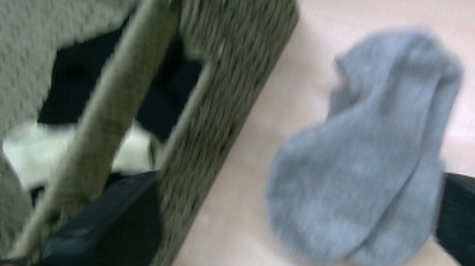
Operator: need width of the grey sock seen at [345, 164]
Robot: 5.8 cm.
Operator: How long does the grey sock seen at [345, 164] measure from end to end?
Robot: 14.7 cm.
